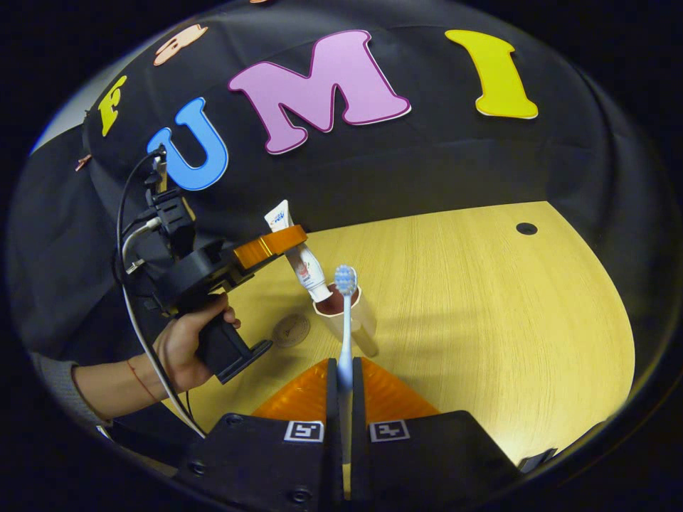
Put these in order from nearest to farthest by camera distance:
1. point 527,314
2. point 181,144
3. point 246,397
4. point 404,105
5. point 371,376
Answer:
1. point 371,376
2. point 527,314
3. point 246,397
4. point 404,105
5. point 181,144

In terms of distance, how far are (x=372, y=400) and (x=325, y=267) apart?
1.610ft

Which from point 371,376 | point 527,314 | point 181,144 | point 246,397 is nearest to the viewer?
point 371,376

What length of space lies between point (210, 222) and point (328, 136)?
0.594 metres

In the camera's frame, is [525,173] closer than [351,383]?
No

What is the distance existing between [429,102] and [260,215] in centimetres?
62.2

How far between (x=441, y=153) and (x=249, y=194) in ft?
1.808

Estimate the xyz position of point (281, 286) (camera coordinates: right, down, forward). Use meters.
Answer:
(-0.156, 0.088, 0.575)

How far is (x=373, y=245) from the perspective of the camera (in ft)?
1.865

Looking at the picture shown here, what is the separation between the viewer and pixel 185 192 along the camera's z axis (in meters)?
0.645

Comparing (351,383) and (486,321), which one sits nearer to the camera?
(351,383)

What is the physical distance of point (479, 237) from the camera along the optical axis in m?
0.436

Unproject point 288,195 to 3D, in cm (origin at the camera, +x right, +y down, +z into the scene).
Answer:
(-15.3, -19.9, 63.3)

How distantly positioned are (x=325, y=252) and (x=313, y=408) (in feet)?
1.831

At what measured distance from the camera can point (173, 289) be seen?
0.432ft

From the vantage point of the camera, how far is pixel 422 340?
303 millimetres

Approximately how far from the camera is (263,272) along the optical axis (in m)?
0.676

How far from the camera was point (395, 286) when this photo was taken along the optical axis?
0.423 m

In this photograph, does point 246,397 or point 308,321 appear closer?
point 246,397

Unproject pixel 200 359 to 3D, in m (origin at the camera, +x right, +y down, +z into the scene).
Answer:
(-0.139, 0.115, 0.173)

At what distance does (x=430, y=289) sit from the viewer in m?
0.380

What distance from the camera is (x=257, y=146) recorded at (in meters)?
0.496

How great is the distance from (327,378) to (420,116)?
51.9 centimetres
